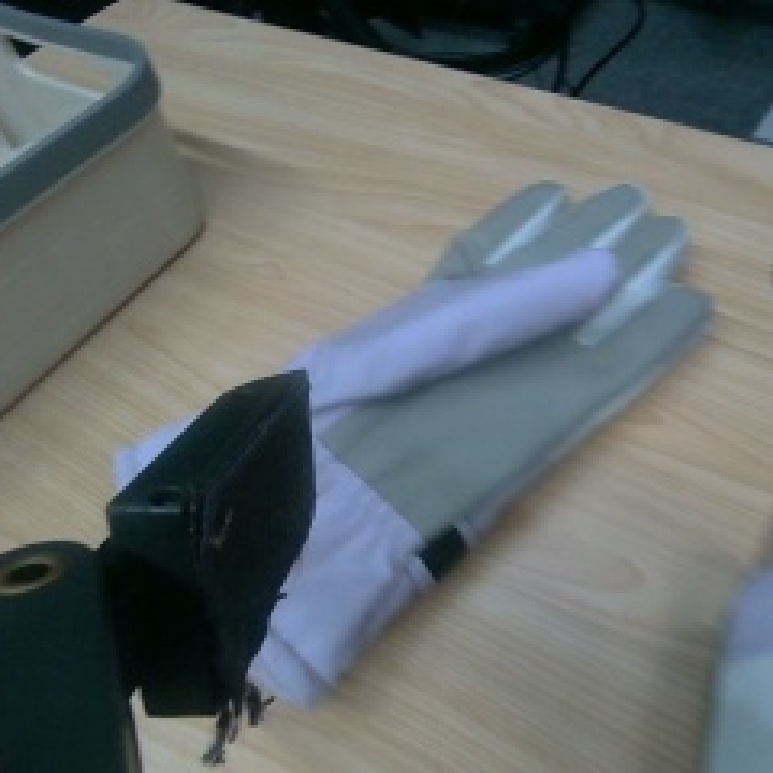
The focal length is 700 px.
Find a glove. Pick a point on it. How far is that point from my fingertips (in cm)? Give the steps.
Where the fingertips would meet: at (536, 439), depth: about 11.2 cm
Glove: at (465, 384), depth: about 25.6 cm
Forward = object depth - fingertip depth = 25.6 - 11.2 = 14.4 cm
Right of the fingertips: about -1.4 cm
Down from the fingertips: about -0.9 cm
Total distance = sqrt(forward^2 + right^2 + down^2) = sqrt(14.4^2 + (-1.4)^2 + (-0.9)^2) = 14.5 cm
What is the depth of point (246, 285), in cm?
33.6
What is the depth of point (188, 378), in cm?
30.4
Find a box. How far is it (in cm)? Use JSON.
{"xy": [1, 207], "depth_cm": 25.7}
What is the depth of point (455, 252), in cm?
31.0
